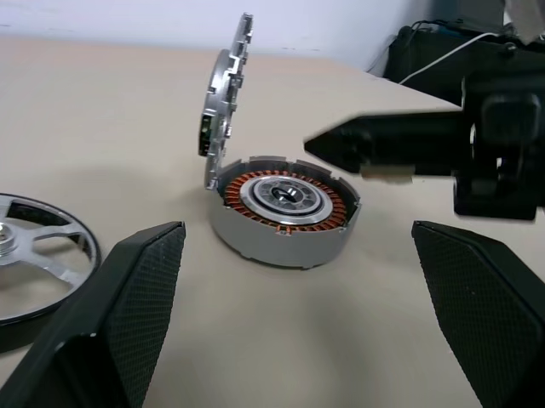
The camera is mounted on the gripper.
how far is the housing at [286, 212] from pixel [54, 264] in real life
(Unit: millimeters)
approximately 117 millimeters
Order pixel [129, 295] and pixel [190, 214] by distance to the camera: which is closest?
pixel [129, 295]
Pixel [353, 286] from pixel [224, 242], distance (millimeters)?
approximately 79 millimeters
